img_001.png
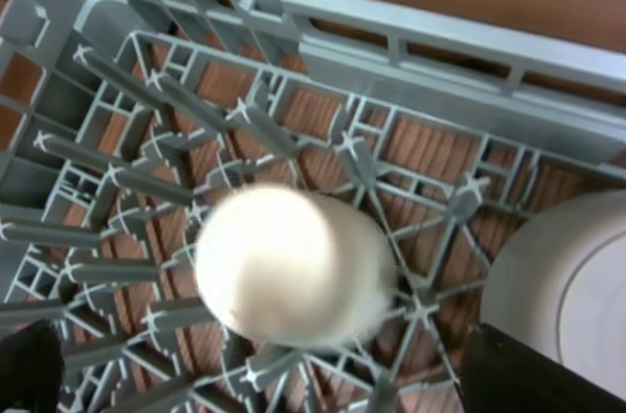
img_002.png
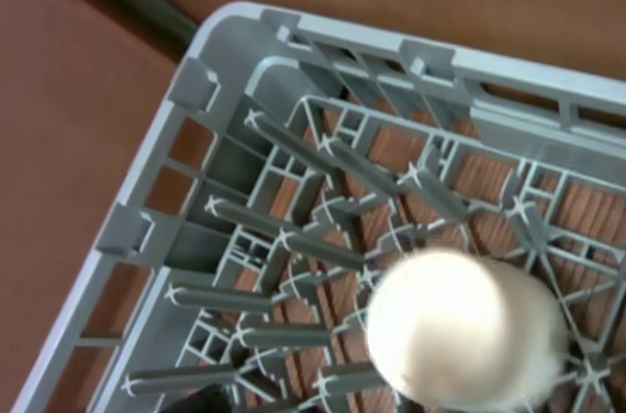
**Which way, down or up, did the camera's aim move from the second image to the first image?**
down

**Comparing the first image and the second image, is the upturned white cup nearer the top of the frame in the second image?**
no

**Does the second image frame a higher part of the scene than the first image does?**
yes

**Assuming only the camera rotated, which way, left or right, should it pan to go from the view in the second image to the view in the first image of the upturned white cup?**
right

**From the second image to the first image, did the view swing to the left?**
no

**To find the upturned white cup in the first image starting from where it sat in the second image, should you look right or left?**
left

